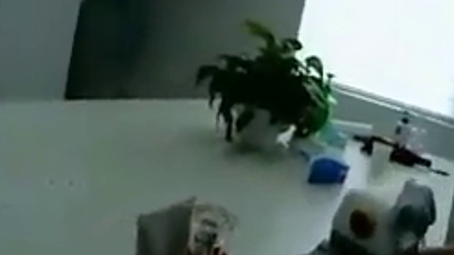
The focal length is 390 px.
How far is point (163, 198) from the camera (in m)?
0.691
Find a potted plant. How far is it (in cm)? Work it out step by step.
Position in the image: (268, 91)
Edges: (230, 54), (308, 135)
Size in the image = √((308 − 230)² + (135 − 54)²) = 112 px
Actual size ≈ 33.5 cm
Depth = focal length × actual size / size in the image = 390 × 33.5 / 112 = 116.7 cm
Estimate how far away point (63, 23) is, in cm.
286.6
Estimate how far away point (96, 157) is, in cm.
80.6
